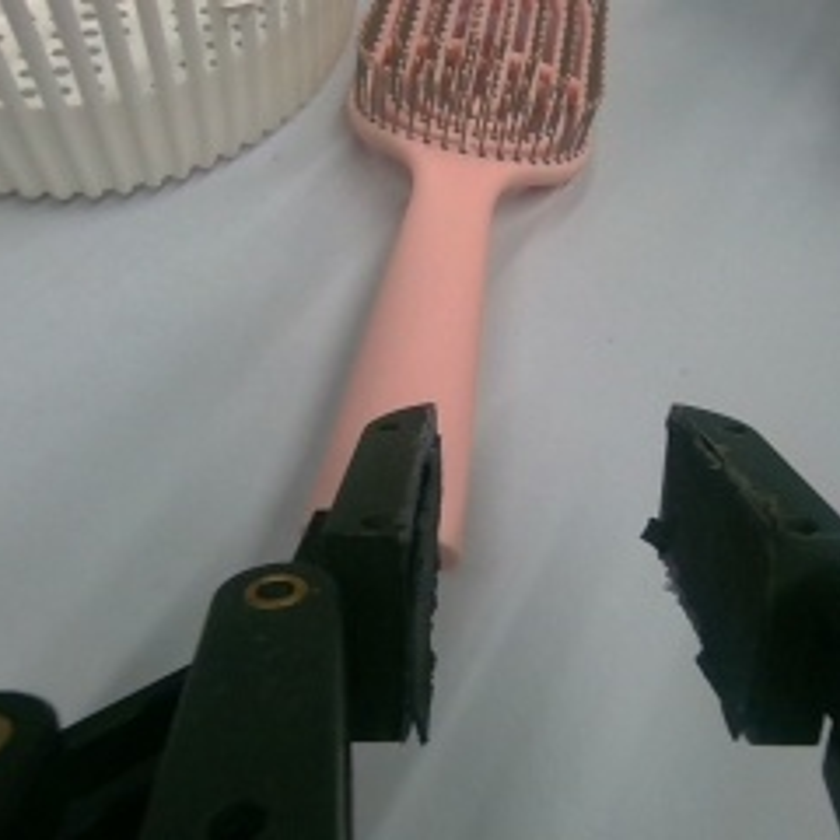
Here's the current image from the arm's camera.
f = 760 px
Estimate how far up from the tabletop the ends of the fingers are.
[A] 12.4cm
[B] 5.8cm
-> [B] 5.8cm
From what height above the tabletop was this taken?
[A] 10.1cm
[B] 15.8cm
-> [B] 15.8cm
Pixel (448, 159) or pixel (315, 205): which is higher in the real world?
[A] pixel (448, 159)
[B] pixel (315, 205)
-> [A] pixel (448, 159)
